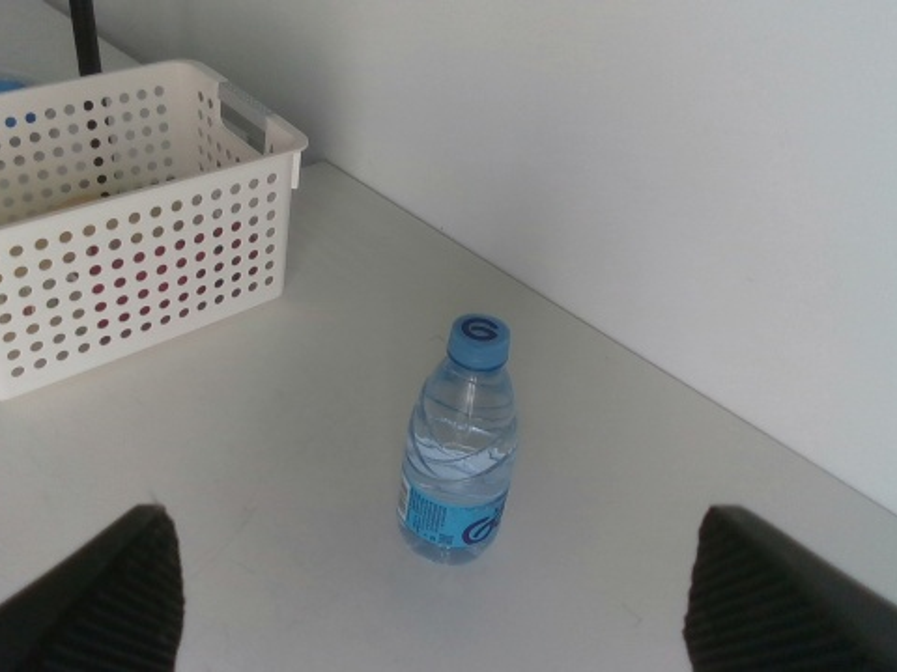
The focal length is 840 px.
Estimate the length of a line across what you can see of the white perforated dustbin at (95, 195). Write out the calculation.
Actual size ≈ 22.1 cm
Edges: (53, 83), (151, 345)
Size in the image = √((151 − 53)² + (345 − 83)²) = 280 px
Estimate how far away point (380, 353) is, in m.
0.685
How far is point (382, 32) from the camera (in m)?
0.753
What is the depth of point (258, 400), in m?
0.625
